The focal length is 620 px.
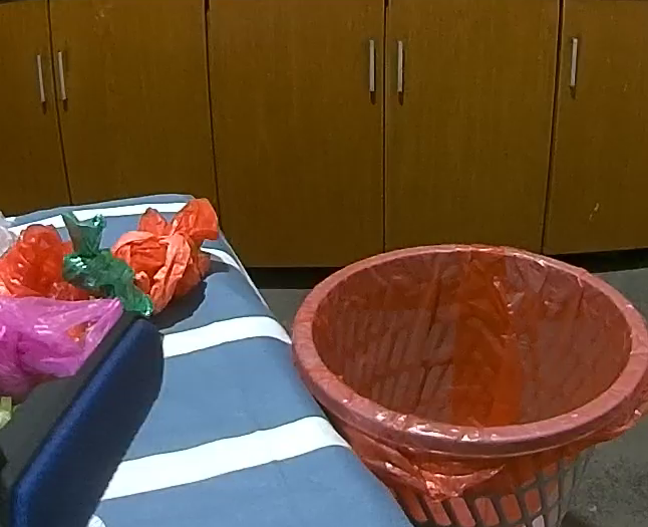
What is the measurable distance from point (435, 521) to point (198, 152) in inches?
42.35

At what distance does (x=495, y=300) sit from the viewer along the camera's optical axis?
0.592m

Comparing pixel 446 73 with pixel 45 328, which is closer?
pixel 45 328

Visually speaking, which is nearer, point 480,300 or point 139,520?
point 139,520

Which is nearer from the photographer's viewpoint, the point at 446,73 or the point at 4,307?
the point at 4,307

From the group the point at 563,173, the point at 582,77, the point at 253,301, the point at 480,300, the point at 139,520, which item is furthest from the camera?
the point at 563,173

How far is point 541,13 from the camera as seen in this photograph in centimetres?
115.4

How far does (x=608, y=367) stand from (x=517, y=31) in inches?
36.38

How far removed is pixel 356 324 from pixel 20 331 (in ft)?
1.019

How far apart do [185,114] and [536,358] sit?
97.6 centimetres

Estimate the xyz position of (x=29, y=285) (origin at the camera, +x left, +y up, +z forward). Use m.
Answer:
(0.215, -0.024, 0.414)

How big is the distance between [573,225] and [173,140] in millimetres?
952

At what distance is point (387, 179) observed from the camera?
1.350 meters

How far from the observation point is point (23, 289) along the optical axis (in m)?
0.410

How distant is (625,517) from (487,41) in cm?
95.5

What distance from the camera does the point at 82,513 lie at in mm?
89

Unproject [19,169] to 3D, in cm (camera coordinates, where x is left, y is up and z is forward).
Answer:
(75.8, 19.6, 138.0)

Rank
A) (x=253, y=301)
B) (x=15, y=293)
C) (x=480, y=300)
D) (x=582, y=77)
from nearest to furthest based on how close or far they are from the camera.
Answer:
(x=15, y=293)
(x=253, y=301)
(x=480, y=300)
(x=582, y=77)

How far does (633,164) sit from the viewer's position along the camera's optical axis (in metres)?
1.303

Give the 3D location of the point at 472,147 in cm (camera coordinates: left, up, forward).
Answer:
(-32.5, 25.2, 130.4)

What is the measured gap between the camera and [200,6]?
118.9cm

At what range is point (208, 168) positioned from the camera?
1.355 m

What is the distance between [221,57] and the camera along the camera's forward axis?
1.237 metres
